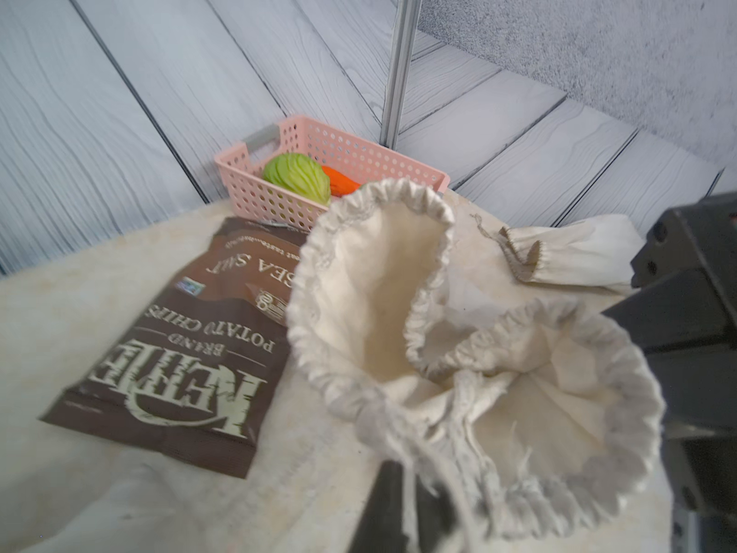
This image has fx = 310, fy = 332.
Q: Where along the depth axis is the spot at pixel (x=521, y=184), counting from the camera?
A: 24.4in
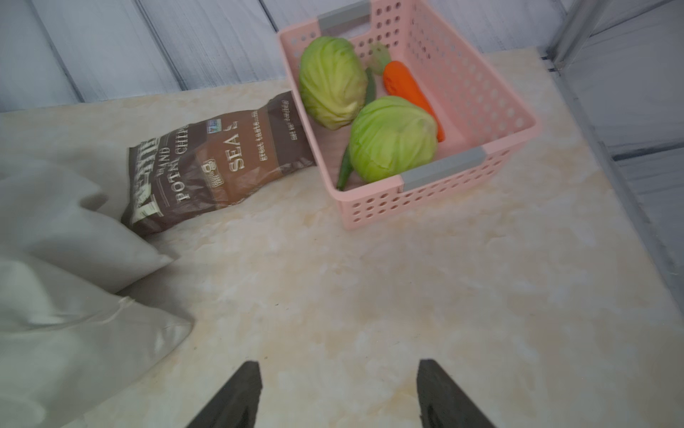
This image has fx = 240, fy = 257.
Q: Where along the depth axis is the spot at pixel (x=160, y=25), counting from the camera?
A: 15.3in
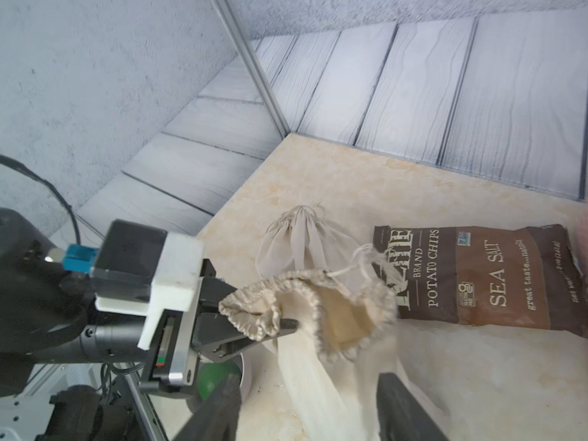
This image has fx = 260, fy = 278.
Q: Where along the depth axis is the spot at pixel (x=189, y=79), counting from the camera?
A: 30.1in
